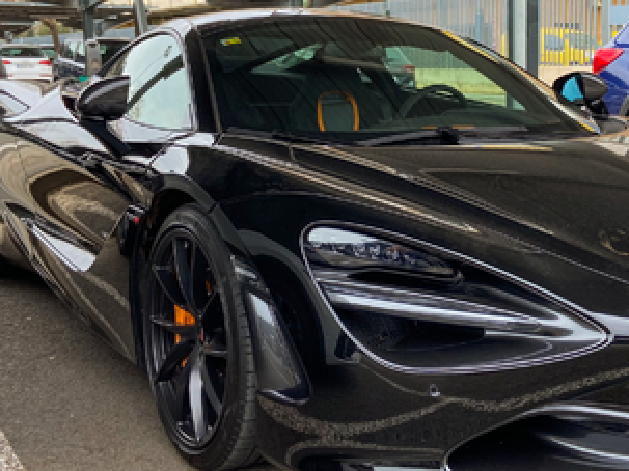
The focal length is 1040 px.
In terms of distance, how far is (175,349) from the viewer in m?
3.12

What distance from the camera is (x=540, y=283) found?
2331mm

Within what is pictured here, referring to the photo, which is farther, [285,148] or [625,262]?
[285,148]

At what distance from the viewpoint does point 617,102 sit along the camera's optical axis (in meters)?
8.03

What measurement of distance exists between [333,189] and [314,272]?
10.1 inches

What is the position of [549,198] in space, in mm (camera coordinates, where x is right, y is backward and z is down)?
(617, -2690, -97)

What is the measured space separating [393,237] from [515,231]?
0.30m

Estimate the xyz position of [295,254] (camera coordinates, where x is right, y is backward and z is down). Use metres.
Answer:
(-0.04, -2.53, 0.04)

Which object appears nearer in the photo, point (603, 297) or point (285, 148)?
point (603, 297)

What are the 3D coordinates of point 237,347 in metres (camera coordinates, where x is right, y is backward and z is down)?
(-0.19, -2.67, 0.28)

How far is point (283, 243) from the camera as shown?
2.58 metres

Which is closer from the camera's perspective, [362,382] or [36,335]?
[362,382]

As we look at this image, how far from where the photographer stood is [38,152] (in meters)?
4.35

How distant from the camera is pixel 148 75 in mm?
3865

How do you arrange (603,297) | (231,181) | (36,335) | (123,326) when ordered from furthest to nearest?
(36,335) > (123,326) > (231,181) > (603,297)

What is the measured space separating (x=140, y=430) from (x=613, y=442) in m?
1.62

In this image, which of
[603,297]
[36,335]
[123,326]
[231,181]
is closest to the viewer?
[603,297]

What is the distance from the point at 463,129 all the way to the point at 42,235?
5.97 ft

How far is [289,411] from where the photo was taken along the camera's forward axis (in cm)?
254

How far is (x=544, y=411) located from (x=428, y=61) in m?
1.85

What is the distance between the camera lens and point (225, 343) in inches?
112

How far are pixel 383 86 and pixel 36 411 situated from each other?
1606 mm

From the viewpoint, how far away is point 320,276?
2468 mm
